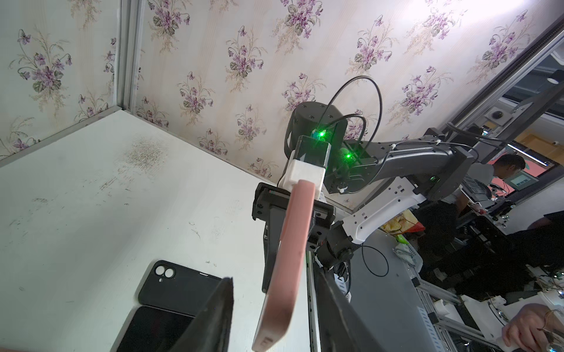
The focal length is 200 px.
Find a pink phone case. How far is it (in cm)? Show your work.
Pixel: (280, 297)
Endpoints: (274, 264), (301, 271)
Apparent size = √((301 − 274)² + (271 − 264)²) = 28 px
Real size ≈ 1.1 cm
Depth = focal length × real size ÷ apparent size = 200 × 1.1 ÷ 28 = 7.9 cm
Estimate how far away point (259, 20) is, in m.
0.58
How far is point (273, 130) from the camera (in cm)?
75.4
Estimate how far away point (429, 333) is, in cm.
65.0
